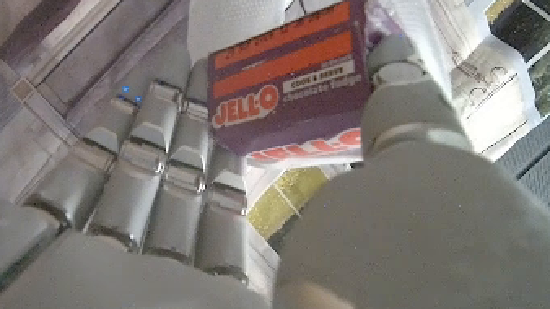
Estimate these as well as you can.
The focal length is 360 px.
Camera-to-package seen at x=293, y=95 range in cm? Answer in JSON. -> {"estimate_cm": 12.1}
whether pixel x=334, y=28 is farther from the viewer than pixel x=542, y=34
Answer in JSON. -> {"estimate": false}
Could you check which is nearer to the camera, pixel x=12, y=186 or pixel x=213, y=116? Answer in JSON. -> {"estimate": "pixel x=213, y=116"}
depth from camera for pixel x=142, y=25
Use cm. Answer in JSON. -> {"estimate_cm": 51.0}
